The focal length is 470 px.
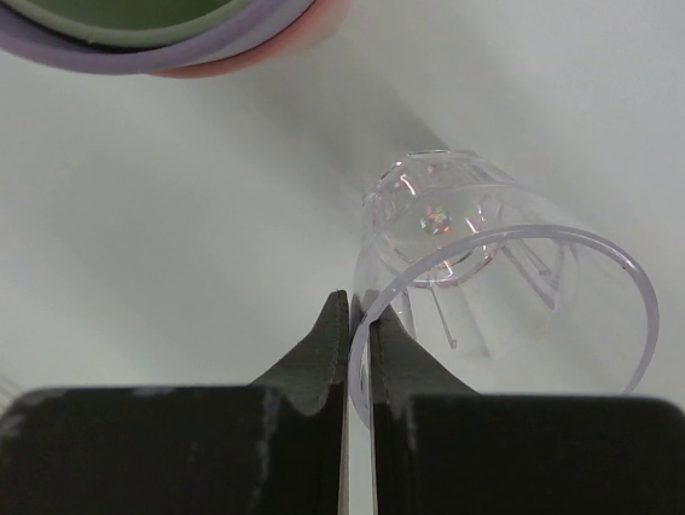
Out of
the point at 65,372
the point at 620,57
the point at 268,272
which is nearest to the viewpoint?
the point at 620,57

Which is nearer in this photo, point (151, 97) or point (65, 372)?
point (151, 97)

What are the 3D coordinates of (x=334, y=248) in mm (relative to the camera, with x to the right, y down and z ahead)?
(-4, -5, 248)

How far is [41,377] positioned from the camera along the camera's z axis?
0.953 ft

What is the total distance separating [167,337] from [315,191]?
0.122 m

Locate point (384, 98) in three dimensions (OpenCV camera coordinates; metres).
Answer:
(0.020, -0.075, 0.220)

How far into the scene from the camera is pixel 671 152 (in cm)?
21.8

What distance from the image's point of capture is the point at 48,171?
0.803 feet

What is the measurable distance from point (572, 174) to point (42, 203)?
0.886 ft

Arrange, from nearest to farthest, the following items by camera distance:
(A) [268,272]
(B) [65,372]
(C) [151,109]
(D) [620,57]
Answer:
(D) [620,57] → (C) [151,109] → (A) [268,272] → (B) [65,372]

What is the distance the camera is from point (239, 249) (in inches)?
9.91

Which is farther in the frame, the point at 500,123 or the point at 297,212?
the point at 297,212

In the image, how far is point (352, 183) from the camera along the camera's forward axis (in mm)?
235

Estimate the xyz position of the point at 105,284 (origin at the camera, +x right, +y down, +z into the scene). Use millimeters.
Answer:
(-130, 15, 265)

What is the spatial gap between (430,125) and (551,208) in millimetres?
74

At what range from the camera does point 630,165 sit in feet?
0.726

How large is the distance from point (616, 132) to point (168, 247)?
0.232 m

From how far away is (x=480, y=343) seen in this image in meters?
0.255

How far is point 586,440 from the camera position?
0.105 feet

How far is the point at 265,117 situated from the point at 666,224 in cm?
20.7

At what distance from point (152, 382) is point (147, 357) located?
0.057 ft

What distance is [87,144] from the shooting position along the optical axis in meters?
0.238

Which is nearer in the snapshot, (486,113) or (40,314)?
(486,113)
